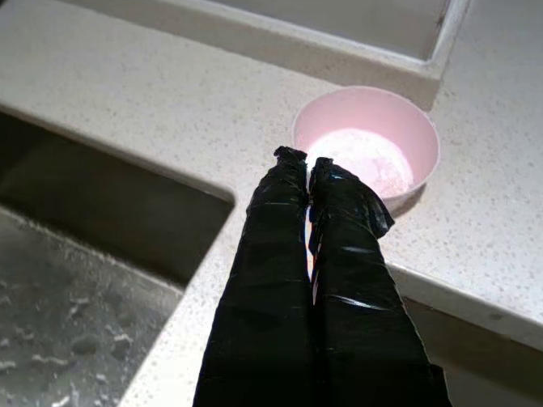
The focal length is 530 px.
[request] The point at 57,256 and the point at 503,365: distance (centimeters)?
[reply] 50.8
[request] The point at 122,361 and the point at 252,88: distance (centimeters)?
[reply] 32.5
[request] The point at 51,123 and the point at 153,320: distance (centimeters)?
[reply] 24.2
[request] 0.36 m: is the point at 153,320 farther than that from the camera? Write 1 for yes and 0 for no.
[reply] 1
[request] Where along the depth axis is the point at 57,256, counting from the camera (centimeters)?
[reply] 64.6
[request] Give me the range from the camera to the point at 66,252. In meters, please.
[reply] 0.649
